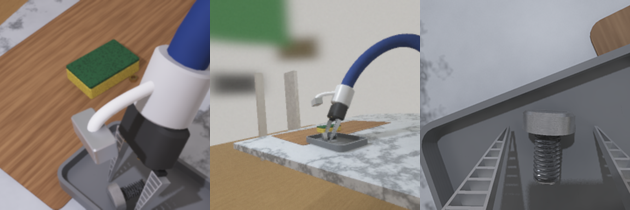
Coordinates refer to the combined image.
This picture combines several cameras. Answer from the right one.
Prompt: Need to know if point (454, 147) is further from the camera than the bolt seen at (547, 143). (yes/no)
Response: Yes.

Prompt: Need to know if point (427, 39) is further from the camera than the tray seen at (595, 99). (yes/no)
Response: Yes.

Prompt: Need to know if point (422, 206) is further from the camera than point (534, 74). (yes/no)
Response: Yes.

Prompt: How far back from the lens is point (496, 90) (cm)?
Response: 15.0 cm.

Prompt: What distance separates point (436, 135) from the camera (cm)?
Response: 15.7 cm.

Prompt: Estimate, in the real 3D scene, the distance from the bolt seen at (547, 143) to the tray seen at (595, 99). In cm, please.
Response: 5.5 cm.

